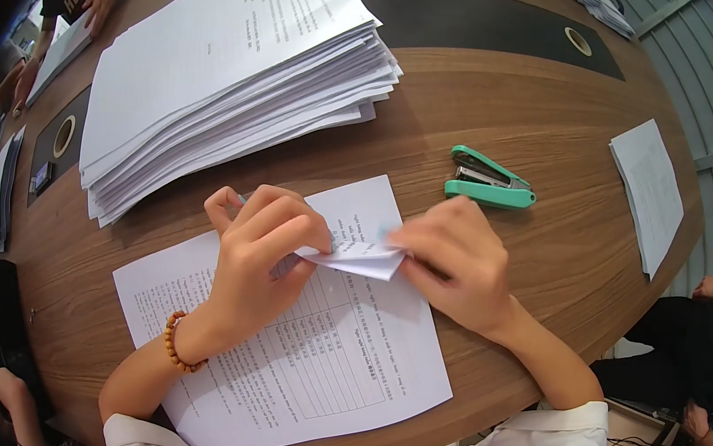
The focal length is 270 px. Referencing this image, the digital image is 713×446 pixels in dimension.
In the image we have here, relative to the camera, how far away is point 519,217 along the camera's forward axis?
239 mm

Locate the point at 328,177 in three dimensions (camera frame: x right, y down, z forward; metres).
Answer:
(-0.024, -0.039, 0.231)

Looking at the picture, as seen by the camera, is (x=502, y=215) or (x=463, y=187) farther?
(x=502, y=215)

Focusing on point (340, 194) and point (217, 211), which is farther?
point (340, 194)

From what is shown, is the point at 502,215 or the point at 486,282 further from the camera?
the point at 502,215

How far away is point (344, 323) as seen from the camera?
8.26 inches

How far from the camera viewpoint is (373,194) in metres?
0.224

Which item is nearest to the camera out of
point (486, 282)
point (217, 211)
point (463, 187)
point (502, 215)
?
point (486, 282)

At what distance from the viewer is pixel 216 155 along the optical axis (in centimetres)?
19.6

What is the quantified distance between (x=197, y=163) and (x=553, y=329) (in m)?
0.389

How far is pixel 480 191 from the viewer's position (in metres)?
0.217

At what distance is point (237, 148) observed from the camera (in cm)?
19.6

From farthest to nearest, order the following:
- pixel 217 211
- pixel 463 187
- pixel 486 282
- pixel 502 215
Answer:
pixel 502 215, pixel 463 187, pixel 217 211, pixel 486 282

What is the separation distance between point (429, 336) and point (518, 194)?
0.502ft

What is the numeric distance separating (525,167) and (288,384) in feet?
1.037

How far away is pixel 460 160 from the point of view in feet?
0.780

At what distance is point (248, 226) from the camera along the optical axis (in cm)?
16.0

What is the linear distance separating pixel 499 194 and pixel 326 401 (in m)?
0.238

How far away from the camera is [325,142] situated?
9.22 inches

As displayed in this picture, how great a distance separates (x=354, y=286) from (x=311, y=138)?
13.3cm

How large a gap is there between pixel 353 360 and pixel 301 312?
5.9 centimetres

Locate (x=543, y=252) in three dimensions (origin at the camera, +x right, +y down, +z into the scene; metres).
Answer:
(0.195, 0.029, 0.236)

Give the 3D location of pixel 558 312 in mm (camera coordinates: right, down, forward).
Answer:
(224, 97, 230)
